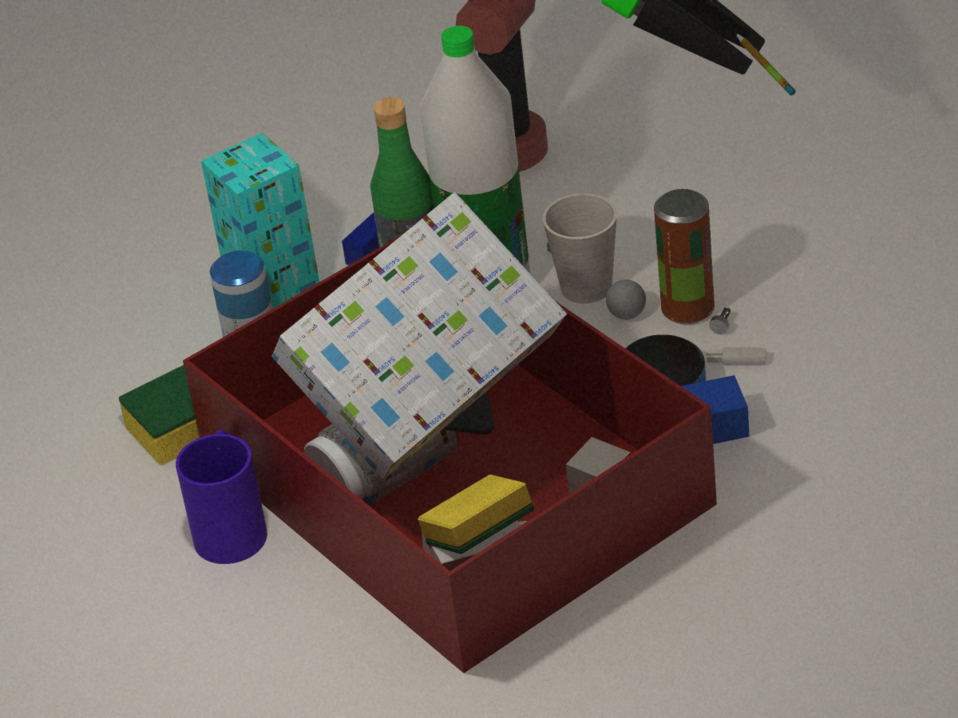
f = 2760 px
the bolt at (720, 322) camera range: 271 cm
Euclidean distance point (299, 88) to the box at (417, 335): 73 cm
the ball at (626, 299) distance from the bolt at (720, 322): 10 cm
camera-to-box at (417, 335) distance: 246 cm
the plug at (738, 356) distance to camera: 267 cm
